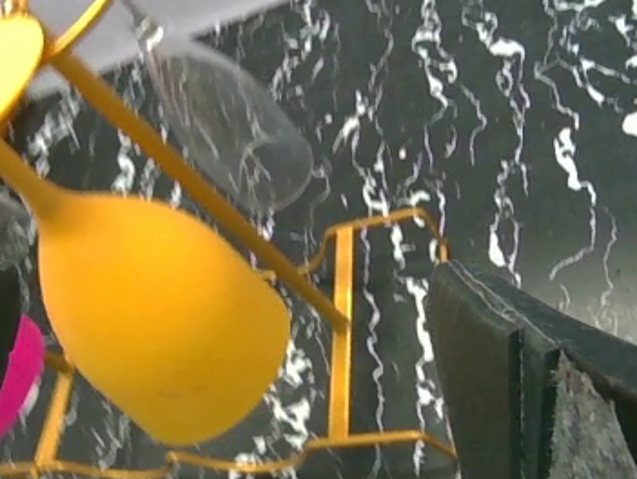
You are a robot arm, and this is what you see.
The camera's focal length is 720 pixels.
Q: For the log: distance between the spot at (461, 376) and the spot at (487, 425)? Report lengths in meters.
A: 0.014 m.
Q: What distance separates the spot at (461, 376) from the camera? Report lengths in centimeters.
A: 13.3 cm.
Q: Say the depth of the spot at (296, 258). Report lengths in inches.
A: 22.2 in.
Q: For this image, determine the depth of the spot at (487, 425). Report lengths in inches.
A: 4.7 in.
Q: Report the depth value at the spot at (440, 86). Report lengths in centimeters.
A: 59.1 cm.
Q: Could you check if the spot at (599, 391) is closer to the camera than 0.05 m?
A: No.
